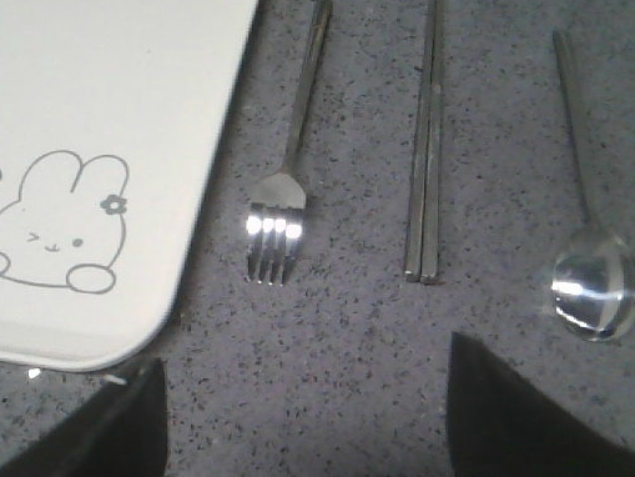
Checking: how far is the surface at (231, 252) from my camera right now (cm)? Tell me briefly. 27.1 cm, roughly.
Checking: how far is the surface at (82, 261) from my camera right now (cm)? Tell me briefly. 26.5 cm, roughly.
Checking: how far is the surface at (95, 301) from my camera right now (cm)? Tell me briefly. 25.6 cm, roughly.
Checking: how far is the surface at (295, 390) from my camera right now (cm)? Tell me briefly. 24.1 cm, roughly.
